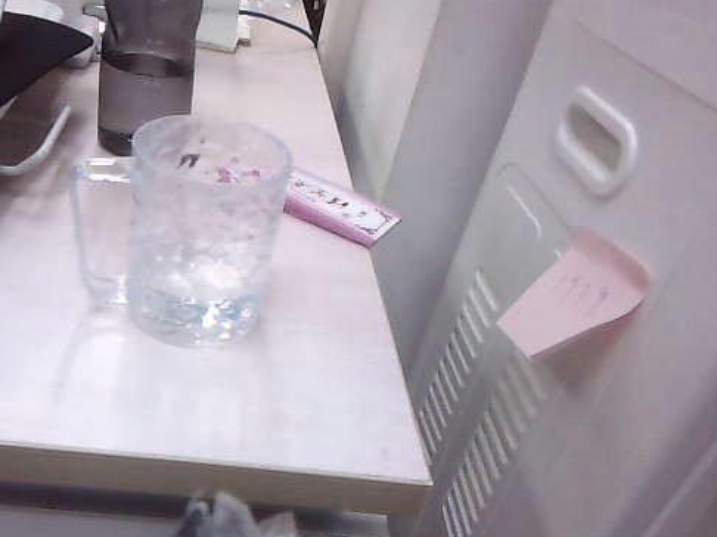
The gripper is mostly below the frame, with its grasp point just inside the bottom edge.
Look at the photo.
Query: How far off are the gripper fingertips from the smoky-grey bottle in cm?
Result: ~42.9 cm
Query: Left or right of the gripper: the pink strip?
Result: Right
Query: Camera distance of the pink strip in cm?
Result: ~48.3 cm
